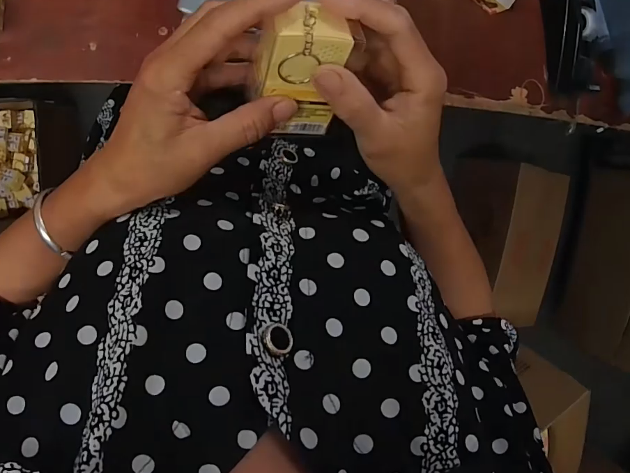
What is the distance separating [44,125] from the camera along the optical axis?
2.072 ft

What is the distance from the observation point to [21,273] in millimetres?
280

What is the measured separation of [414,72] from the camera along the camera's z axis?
230 mm

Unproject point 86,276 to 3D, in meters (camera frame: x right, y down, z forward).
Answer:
(-0.128, 0.027, 0.223)

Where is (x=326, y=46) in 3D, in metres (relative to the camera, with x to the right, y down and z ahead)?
(0.009, -0.100, 0.217)

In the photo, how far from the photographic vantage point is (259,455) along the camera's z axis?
0.186m

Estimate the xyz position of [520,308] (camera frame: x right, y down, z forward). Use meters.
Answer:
(0.556, 0.210, 1.061)

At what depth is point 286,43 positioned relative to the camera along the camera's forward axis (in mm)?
208

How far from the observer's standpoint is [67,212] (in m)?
0.254

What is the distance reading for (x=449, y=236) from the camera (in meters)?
0.343

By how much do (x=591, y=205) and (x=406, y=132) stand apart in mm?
1294

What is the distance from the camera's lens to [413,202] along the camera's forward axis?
12.23 inches

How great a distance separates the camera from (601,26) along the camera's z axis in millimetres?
446

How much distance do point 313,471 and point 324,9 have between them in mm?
237
